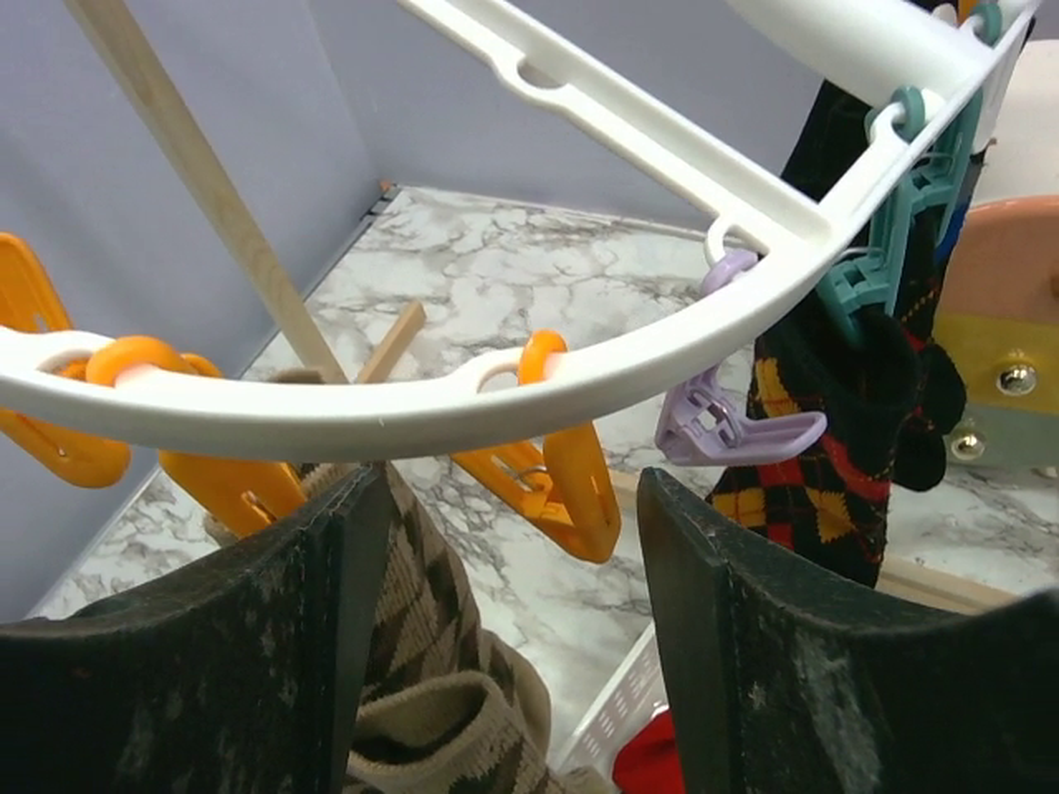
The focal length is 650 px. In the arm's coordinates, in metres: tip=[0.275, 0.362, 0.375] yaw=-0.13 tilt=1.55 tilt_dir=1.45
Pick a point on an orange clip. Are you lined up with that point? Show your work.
Orange clip: at (560, 505)
Spot straight below the gripper: (509, 486)
Gap right in the image ~ 0.012 m
Gap up in the image ~ -0.006 m
Image right, in the arm's axes = (cos(yaw), sin(yaw)) = (cos(-0.13), sin(-0.13)) = (0.992, -0.130)
Image up, in the arm's axes = (-sin(yaw), cos(yaw)) = (0.130, 0.992)
Move = gap right * image right + gap up * image up = 0.012 * (0.992, -0.130) + (-0.006) * (0.130, 0.992) = (0.011, -0.008) m
Target = tip + move = (0.275, 0.362) + (0.011, -0.008) = (0.286, 0.354) m
Length of the move = sqrt(0.011**2 + (-0.008)**2) = 0.014 m
Lined up (within 0.02 m)? 0.014 < 0.02, so yes
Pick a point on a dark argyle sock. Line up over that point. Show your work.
Dark argyle sock: at (818, 503)
Spot straight below the gripper: (509, 486)
Gap right in the image ~ 0.110 m
Gap up in the image ~ 0.066 m, ignoring height (the point only appears below the landing spot because of the viewpoint)
Image right, in the arm's axes = (cos(yaw), sin(yaw)) = (cos(-0.13), sin(-0.13)) = (0.992, -0.130)
Image up, in the arm's axes = (-sin(yaw), cos(yaw)) = (0.130, 0.992)
Move = gap right * image right + gap up * image up = 0.110 * (0.992, -0.130) + 0.066 * (0.130, 0.992) = (0.118, 0.051) m
Target = tip + move = (0.275, 0.362) + (0.118, 0.051) = (0.393, 0.413) m
Length of the move = sqrt(0.118**2 + 0.051**2) = 0.129 m
Lined up to begin with (within 0.02 m)? 0.129 >= 0.02, so no
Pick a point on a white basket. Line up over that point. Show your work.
White basket: at (631, 698)
Spot straight below the gripper: (509, 486)
Gap right in the image ~ 0.018 m
Gap up in the image ~ 0.033 m, ignoring height (the point only appears below the landing spot because of the viewpoint)
Image right, in the arm's axes = (cos(yaw), sin(yaw)) = (cos(-0.13), sin(-0.13)) = (0.992, -0.130)
Image up, in the arm's axes = (-sin(yaw), cos(yaw)) = (0.130, 0.992)
Move = gap right * image right + gap up * image up = 0.018 * (0.992, -0.130) + 0.033 * (0.130, 0.992) = (0.022, 0.030) m
Target = tip + move = (0.275, 0.362) + (0.022, 0.030) = (0.297, 0.392) m
Length of the move = sqrt(0.022**2 + 0.030**2) = 0.037 m
Lined up to begin with (within 0.02 m)? 0.037 >= 0.02, so no
